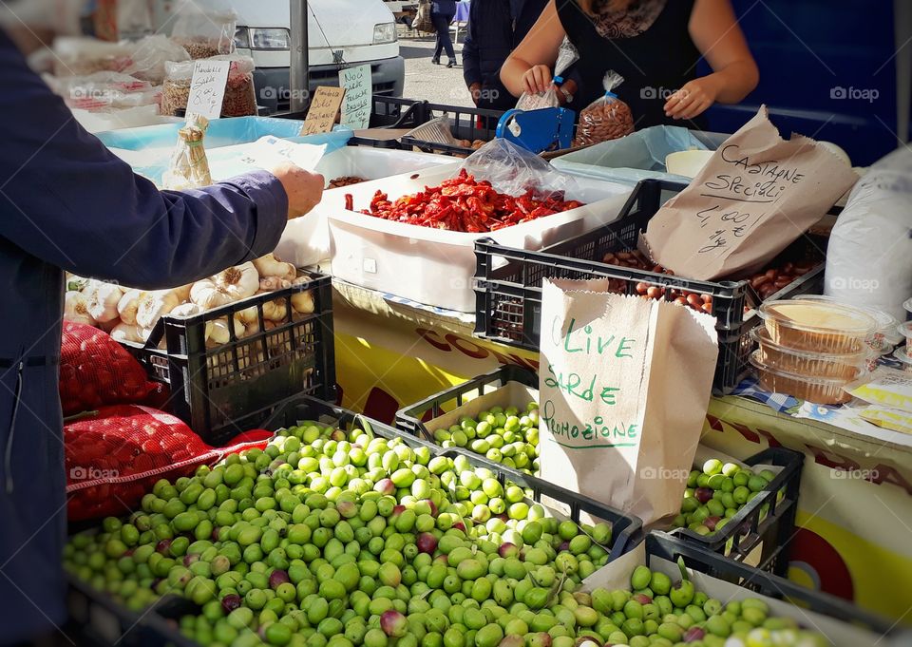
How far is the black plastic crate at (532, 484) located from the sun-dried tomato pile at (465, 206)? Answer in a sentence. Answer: The 3D distance between the black plastic crate at (532, 484) and the sun-dried tomato pile at (465, 206) comes to 0.57 m.
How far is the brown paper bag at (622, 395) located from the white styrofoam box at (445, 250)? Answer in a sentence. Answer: The 3D distance between the brown paper bag at (622, 395) and the white styrofoam box at (445, 250) comes to 0.43 m.
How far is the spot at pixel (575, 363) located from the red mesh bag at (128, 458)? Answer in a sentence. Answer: The 3D distance between the spot at pixel (575, 363) and the red mesh bag at (128, 458) comes to 0.62 m.
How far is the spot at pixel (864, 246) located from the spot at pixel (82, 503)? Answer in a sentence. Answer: The 3D distance between the spot at pixel (864, 246) and the spot at pixel (82, 503) comes to 1.11 m.
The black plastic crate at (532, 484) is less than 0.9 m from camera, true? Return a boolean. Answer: False
